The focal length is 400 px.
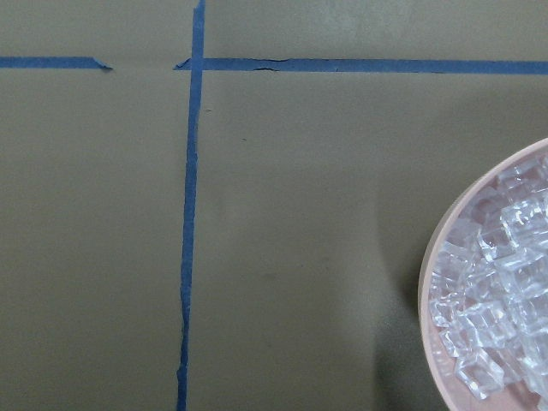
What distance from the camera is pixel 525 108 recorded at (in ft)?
0.981

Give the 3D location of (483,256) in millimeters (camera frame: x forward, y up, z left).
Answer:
(257, -34, -135)

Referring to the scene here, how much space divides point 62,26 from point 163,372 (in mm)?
308

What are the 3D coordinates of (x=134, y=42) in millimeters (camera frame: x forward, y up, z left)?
(332, 136, 118)

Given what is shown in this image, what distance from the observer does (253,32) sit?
1.051 feet

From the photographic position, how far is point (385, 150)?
0.312 m

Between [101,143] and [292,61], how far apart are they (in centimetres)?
17.5

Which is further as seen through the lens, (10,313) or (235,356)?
(10,313)

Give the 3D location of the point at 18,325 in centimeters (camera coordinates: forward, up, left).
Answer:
(35.1, -10.8, 22.9)

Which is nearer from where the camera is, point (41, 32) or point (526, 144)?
point (526, 144)

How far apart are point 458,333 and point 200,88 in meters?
0.266

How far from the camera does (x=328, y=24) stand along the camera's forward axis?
31.4 cm

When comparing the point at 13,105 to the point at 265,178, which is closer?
the point at 265,178

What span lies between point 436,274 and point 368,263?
6.5 cm

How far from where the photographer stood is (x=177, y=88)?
1.078 feet

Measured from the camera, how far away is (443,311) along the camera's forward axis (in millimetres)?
268

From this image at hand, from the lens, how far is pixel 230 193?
0.327 m

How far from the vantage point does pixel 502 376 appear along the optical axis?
262 millimetres

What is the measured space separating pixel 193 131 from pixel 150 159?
0.044 metres

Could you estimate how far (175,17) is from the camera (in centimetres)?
32.7

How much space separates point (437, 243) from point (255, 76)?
0.637 ft
